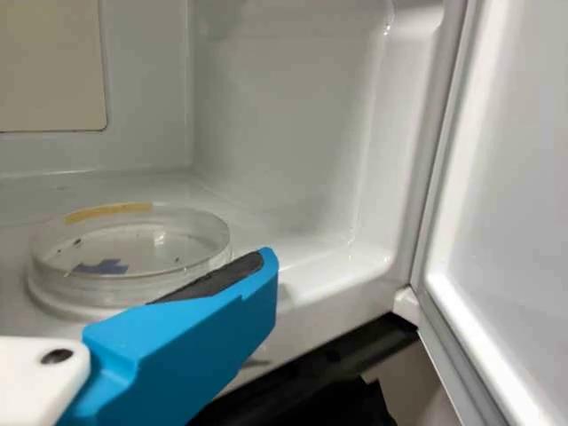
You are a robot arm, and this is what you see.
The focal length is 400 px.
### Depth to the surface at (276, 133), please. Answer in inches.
Looks like 11.1 in.

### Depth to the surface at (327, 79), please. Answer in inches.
Looks like 9.3 in.

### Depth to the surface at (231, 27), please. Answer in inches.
Looks like 12.6 in.

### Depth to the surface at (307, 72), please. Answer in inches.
Looks like 9.8 in.

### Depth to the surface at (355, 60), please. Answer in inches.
Looks like 8.5 in.

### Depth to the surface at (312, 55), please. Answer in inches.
Looks like 9.6 in.

